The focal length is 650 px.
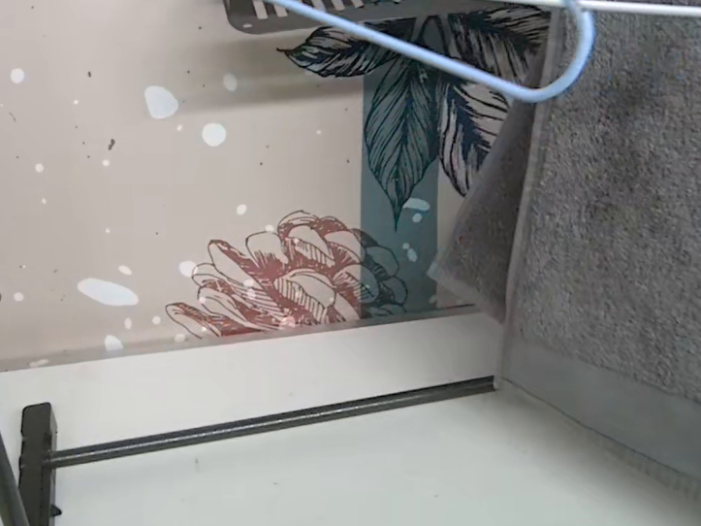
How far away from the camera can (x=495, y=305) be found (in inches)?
19.07

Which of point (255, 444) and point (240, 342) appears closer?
point (255, 444)

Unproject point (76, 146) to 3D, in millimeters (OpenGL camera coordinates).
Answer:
(-267, 107, -591)

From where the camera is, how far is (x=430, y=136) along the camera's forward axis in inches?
27.75

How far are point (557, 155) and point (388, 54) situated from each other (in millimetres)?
284

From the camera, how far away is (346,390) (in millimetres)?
643

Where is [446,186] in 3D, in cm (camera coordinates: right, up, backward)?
(9.3, 7.8, -73.8)

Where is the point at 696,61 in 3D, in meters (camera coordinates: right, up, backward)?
(0.162, 0.094, -0.363)

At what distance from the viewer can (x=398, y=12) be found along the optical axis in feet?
1.525

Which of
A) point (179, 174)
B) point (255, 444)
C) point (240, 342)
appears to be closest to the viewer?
point (255, 444)

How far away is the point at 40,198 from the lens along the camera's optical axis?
0.602 meters

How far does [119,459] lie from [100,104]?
30.6cm

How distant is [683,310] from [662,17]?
5.67 inches

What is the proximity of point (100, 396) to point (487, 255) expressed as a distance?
14.90 inches

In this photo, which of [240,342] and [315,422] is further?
[240,342]

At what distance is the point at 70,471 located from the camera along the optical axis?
1.744 feet

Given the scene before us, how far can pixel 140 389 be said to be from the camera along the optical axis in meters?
0.623

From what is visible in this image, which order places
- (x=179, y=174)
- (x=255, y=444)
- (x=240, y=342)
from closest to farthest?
(x=255, y=444) < (x=179, y=174) < (x=240, y=342)

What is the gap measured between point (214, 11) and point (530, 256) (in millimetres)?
341

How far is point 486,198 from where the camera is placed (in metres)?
0.472

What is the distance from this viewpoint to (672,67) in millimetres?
369

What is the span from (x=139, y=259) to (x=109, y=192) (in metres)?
0.079
